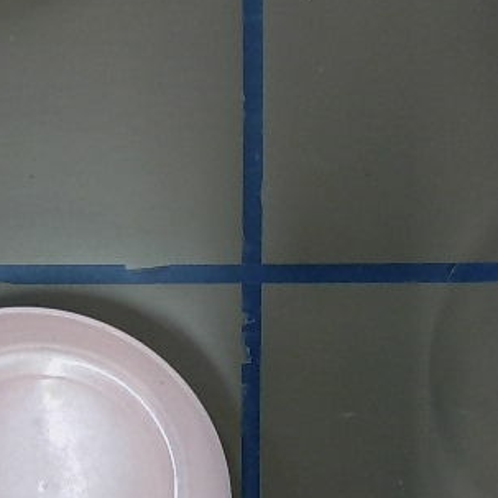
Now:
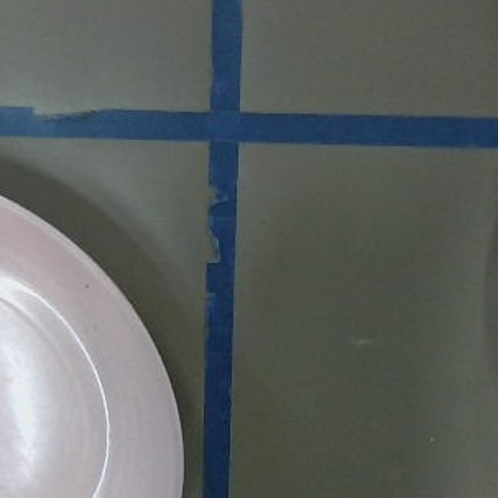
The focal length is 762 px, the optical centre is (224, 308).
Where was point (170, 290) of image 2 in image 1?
[217, 383]
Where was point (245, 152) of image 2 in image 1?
[266, 289]
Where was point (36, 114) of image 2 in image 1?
[127, 269]
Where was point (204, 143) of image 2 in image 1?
[238, 285]
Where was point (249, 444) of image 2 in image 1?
[274, 490]
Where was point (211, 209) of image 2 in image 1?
[243, 328]
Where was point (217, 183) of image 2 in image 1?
[247, 310]
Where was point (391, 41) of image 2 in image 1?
[358, 218]
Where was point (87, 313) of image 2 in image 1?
[162, 401]
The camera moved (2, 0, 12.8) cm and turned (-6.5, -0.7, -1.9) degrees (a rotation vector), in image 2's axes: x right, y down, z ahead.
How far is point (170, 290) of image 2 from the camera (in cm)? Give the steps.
Same point in image 1: (217, 383)
Lens distortion: small
Without the rotation = (217, 383) rotated by (6.5, 0.7, 1.9) degrees = (225, 296)
Parallax in x = 225 − 170 = 55 px
Pixels from centre = 225 − 224 = 1 px
Depth = (focal length × move right − pixels from centre × move ahead) / parallax = (762 × 2 − 1 × 12.8) / 55 = (1524 − 12.8) / 55 = 1511.2 / 55 = 27.5 cm
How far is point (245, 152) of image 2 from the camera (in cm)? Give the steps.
Same point in image 1: (266, 289)
Lens distortion: small
Without the rotation = (266, 289) rotated by (6.5, 0.7, 1.9) degrees = (278, 203)
Parallax in y = 203 − 152 = 51 px
Pixels from centre = 203 − 308 = -105 px
Depth = (focal length × move down − pixels from centre × move ahead) / parallax = (762 × 0 − (-105) × 12.8) / 51 = (0 − (-1344)) / 51 = 1344 / 51 = 26.4 cm
